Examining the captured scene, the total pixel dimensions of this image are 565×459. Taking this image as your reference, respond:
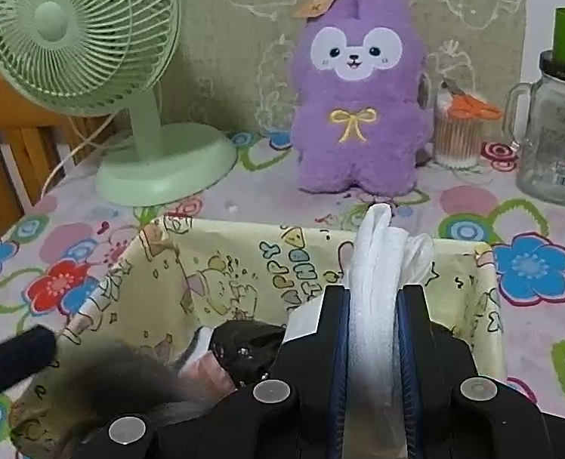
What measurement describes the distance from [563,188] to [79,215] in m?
0.497

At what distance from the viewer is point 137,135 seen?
0.506 meters

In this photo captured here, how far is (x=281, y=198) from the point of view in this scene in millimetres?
469

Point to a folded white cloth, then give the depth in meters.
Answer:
[378, 307], 0.114 meters

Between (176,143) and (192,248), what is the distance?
0.299m

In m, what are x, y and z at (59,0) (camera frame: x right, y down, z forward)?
(-0.194, -0.178, 0.319)

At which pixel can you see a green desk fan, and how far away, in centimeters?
[87,28], 33.7 centimeters

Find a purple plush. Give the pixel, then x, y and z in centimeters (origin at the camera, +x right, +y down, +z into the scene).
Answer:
(356,96), at (6.7, -12.4, 41.7)

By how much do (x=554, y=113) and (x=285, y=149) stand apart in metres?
0.310

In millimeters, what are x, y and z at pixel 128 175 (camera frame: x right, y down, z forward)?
(-173, -56, 499)

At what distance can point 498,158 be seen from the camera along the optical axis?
0.481 metres

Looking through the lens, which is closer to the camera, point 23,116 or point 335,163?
point 335,163

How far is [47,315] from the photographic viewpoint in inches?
14.08

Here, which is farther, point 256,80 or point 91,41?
point 256,80

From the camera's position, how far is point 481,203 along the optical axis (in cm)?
41.6

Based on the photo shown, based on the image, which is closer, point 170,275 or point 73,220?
point 170,275

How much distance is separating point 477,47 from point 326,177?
0.236 meters

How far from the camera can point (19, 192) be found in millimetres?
804

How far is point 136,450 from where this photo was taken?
0.070 metres

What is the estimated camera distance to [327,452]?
73mm
